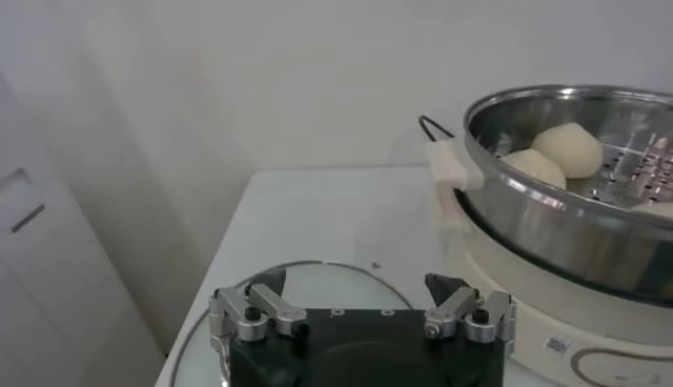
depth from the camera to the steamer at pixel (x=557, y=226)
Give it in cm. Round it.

26

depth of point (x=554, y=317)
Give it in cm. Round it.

30

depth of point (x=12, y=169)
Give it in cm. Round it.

52

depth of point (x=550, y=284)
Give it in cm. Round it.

28

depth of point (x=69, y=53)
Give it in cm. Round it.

61

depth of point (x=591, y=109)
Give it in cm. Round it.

42

